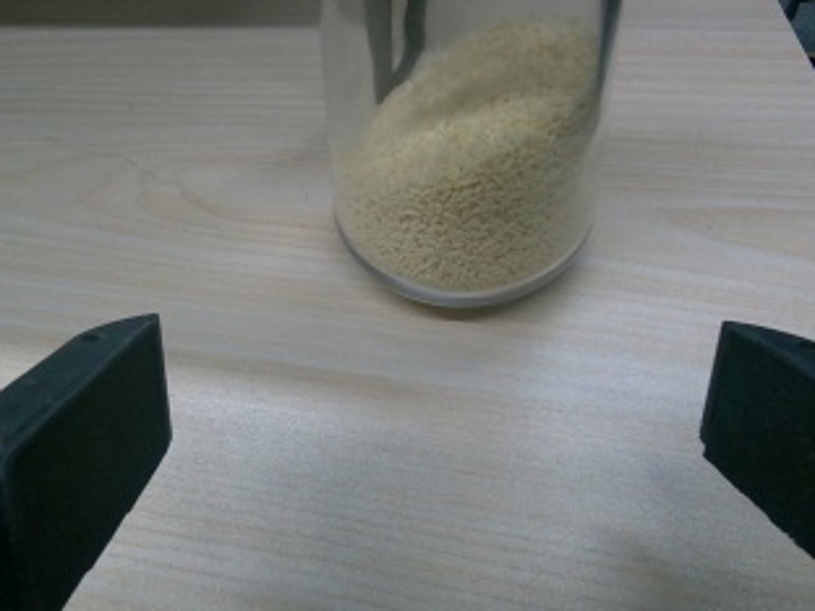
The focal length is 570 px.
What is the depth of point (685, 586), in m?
0.150
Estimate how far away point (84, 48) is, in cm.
37.6
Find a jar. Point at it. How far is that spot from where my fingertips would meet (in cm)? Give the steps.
Where the fingertips would meet: pixel (425, 331), depth ≈ 11.2 cm
Jar: pixel (468, 63), depth ≈ 15.9 cm
Forward = object depth - fingertip depth = 15.9 - 11.2 = 4.7 cm
Right of the fingertips ≈ 1.6 cm
Down from the fingertips ≈ -7.2 cm
Straight-line distance = √(forward² + right² + down²) = √(4.7² + 1.6² + (-7.2)²) = 8.7 cm
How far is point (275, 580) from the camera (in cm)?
15.9
